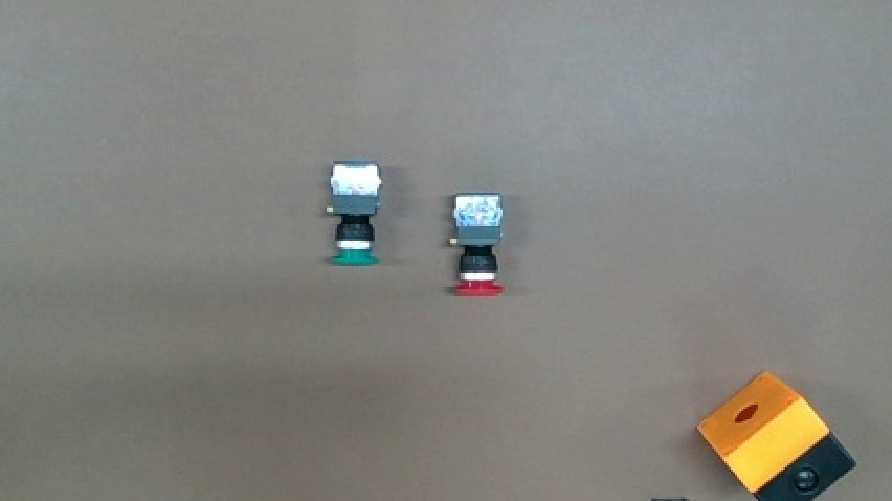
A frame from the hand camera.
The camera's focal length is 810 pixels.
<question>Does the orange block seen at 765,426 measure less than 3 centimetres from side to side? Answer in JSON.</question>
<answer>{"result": false}</answer>
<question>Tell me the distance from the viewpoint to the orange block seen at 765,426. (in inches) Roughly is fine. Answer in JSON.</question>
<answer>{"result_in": 22}</answer>
